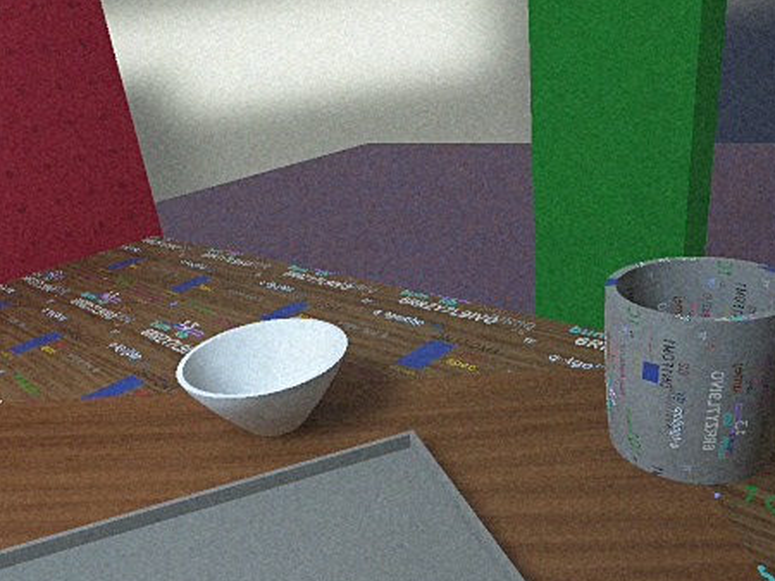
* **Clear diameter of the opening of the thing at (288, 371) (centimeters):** 9.5
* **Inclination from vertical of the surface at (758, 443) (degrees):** 5
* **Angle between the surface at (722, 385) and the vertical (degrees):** 1
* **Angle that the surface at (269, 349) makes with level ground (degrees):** 56
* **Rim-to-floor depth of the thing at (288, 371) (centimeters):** 4.5
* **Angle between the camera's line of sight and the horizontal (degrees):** 21
